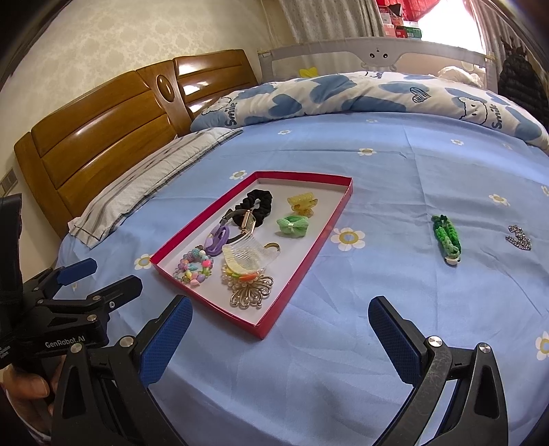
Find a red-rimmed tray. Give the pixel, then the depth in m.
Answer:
(302, 271), 0.222 m

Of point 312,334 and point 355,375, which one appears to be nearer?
point 355,375

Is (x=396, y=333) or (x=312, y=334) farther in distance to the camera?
(x=312, y=334)

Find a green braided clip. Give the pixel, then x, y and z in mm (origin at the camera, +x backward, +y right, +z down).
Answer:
(446, 237), at (-205, 211, 2)

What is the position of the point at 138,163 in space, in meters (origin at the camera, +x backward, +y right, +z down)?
(-0.763, -0.635, -0.324)

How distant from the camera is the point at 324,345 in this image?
0.165 m

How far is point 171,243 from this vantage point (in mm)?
299

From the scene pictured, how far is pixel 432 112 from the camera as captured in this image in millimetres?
556

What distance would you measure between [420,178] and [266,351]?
0.382 metres

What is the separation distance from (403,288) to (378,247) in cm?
6.6

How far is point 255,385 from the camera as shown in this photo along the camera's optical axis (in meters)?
0.145

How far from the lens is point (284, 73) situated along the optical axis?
135.6 centimetres

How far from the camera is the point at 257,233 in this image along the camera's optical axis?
0.312 metres

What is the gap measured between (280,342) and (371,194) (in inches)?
10.65

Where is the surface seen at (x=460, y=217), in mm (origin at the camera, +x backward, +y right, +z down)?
(-233, 276, -27)

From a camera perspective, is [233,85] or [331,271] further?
[233,85]

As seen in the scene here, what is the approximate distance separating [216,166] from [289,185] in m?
0.297

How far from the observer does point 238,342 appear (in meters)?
0.181

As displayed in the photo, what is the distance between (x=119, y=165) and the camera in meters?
0.737
